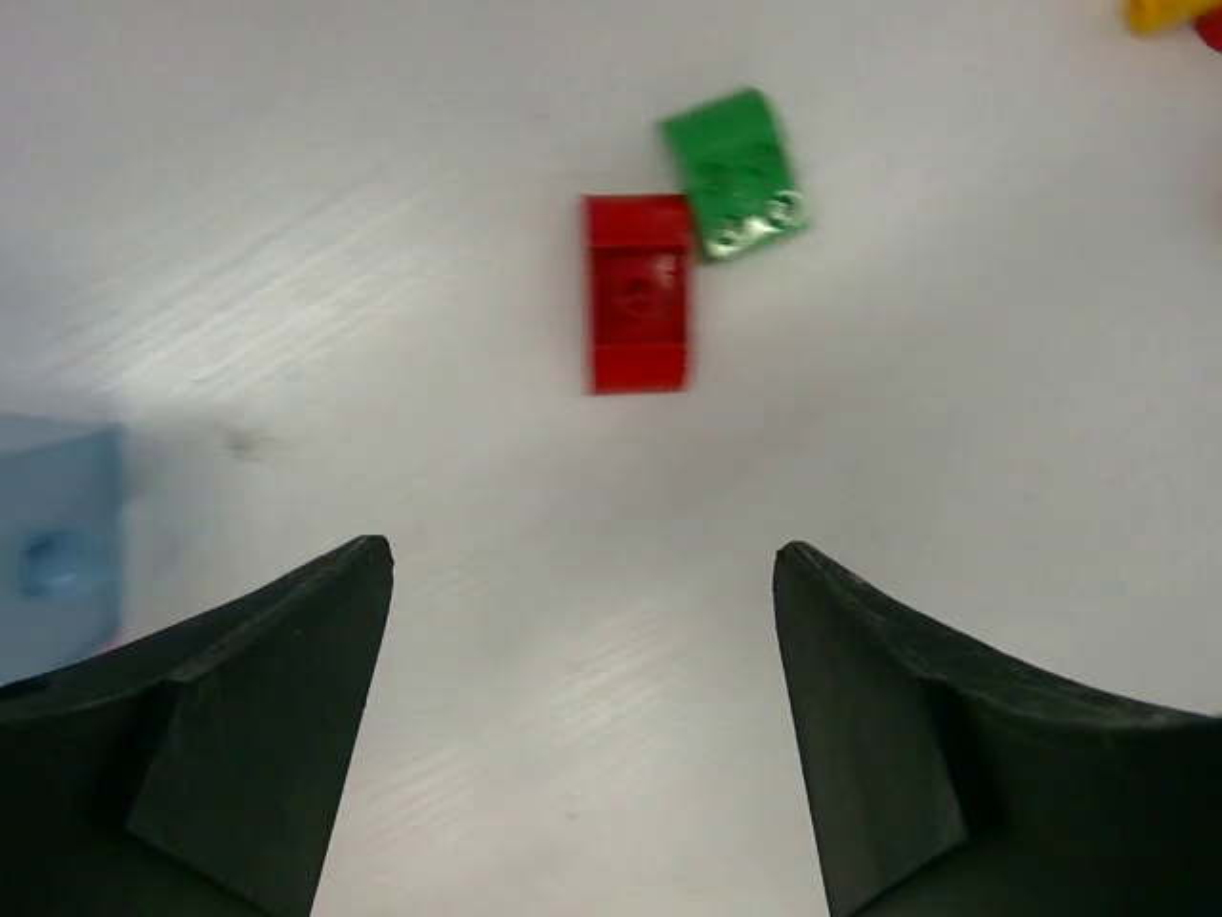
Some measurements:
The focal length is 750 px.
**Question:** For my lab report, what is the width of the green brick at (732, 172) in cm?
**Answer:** roughly 3.4 centimeters

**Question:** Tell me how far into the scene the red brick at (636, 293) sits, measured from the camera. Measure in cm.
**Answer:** roughly 22.3 centimeters

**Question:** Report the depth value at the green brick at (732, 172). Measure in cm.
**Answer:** roughly 22.1 centimeters

